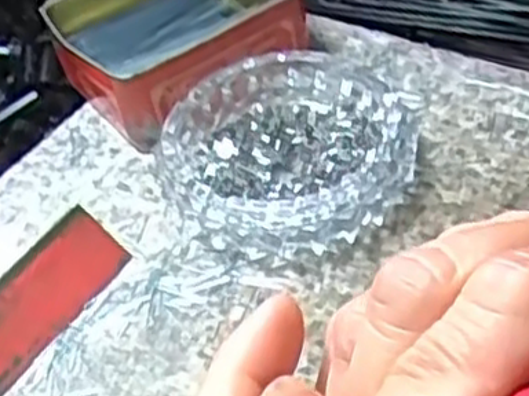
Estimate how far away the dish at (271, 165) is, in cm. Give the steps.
Edge pixels: (153, 151), (418, 151)
Actual size ≈ 13.3 cm
Apparent size = 418 - 153 = 265 px
Focal length ≈ 930 px
Depth = focal length · actual size / apparent size = 930 · 13.3 / 265 = 46.7 cm
